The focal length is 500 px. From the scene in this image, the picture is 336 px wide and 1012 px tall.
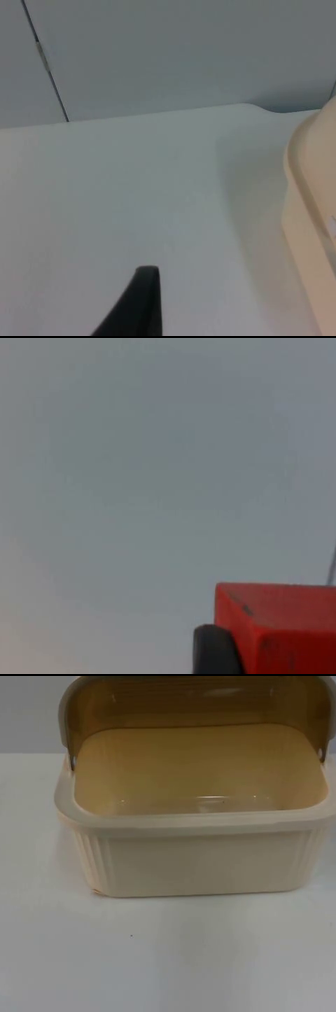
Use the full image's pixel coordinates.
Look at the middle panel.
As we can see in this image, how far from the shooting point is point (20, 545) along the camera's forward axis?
1.764 ft

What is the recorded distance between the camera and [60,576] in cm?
54.9

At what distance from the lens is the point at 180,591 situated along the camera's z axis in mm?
536

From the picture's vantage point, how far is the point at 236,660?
96 millimetres

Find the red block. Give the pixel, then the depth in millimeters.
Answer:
[316, 643], 89 millimeters

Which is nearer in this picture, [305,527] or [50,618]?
[305,527]

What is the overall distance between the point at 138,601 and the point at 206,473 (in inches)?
6.67

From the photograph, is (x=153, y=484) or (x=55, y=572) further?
(x=55, y=572)

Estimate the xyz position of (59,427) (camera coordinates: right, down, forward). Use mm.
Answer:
(-101, -74, 470)

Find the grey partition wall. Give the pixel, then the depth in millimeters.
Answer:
[126, 460], 476 millimeters

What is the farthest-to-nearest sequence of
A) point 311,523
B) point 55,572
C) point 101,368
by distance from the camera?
point 55,572 > point 311,523 > point 101,368

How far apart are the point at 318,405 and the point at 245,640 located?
37.1 cm

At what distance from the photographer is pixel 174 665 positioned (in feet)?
1.926

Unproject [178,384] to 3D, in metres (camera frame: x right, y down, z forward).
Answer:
(0.009, -0.104, 0.440)

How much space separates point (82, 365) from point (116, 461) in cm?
9.0

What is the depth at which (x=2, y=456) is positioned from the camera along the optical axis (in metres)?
0.492

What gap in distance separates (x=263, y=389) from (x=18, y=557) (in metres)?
0.309

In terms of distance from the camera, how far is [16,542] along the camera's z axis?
537 millimetres

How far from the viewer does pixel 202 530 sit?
1.639 feet
